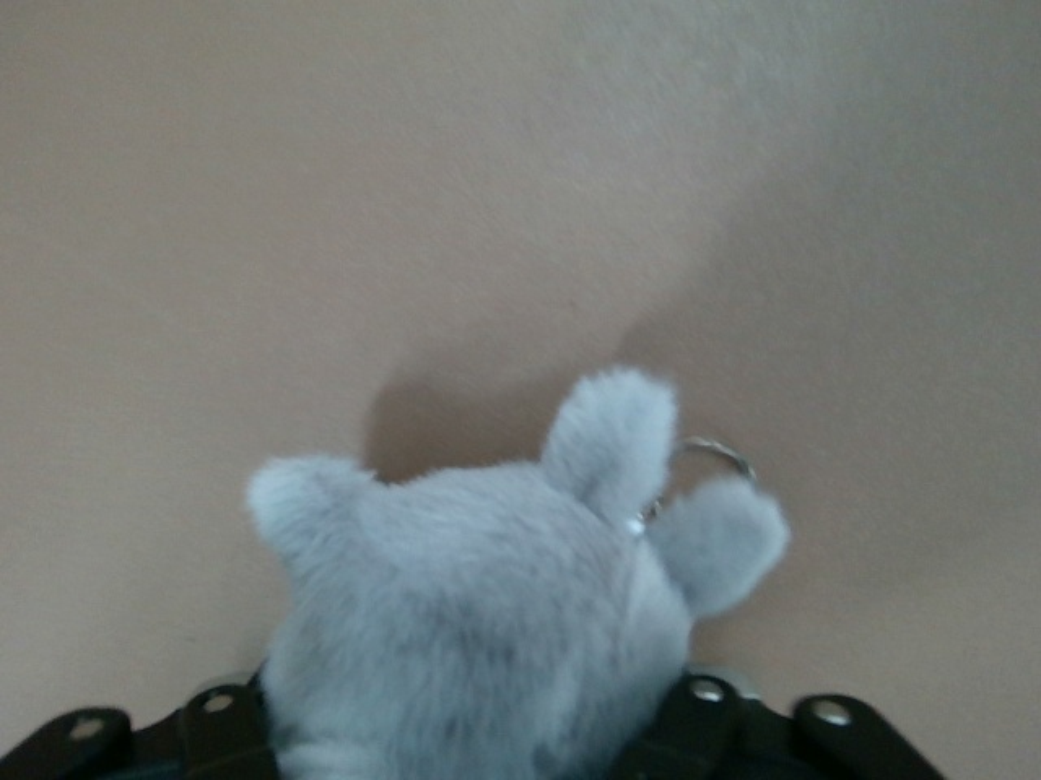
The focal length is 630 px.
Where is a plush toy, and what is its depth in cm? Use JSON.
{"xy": [490, 603], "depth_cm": 11.6}
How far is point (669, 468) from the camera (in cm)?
14.1
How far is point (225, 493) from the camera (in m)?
0.15
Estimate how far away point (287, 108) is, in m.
0.14
